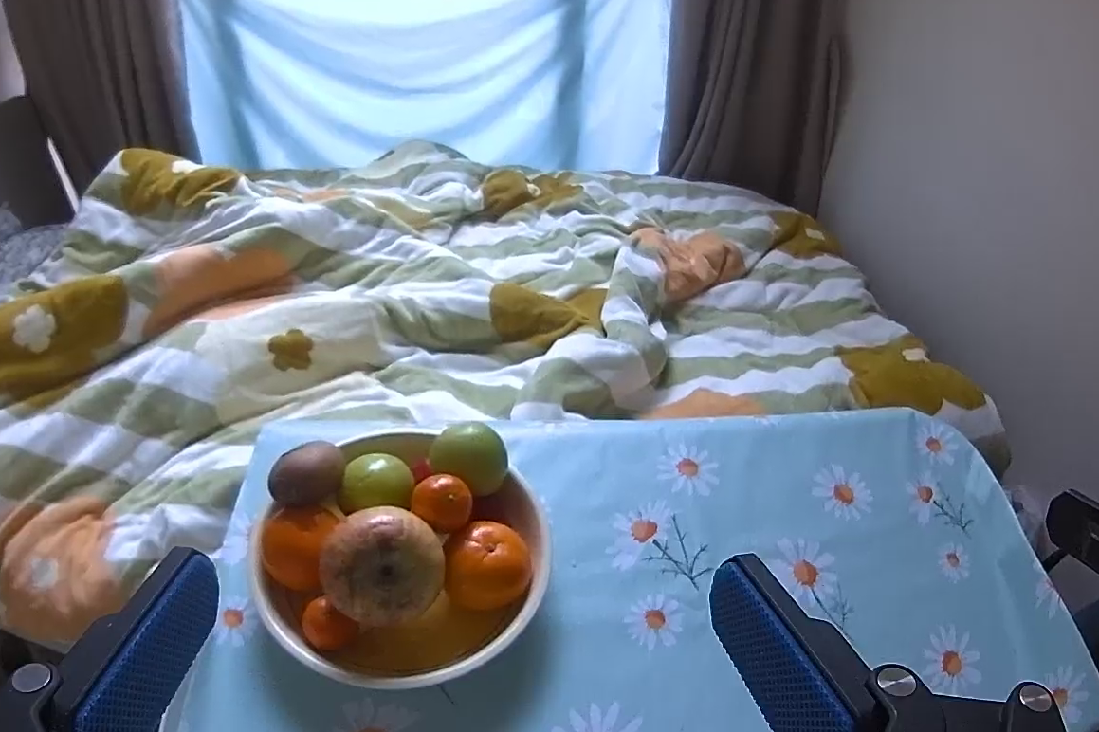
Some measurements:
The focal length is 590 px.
Input: If this photo were printed and then turned round through a half circle, which side would the kiwi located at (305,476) be on, right or left?
Output: right
Input: Sweeping your eyes across from the left edge, would the kiwi be seen after or before the midpoint?
Output: before
